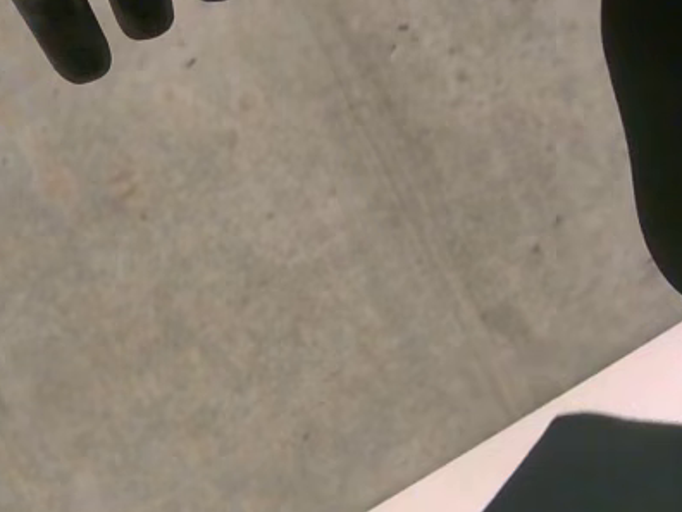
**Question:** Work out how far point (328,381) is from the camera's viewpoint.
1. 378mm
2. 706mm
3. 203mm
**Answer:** 2

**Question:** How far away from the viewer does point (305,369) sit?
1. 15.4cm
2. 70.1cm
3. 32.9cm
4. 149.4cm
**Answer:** 2

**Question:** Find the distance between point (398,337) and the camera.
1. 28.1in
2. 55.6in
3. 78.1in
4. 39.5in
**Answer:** 1

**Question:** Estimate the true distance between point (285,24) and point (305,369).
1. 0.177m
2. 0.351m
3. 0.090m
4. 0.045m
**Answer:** 2

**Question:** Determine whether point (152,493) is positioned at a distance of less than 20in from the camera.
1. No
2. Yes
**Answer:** 1

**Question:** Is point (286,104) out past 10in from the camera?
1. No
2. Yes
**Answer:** 2

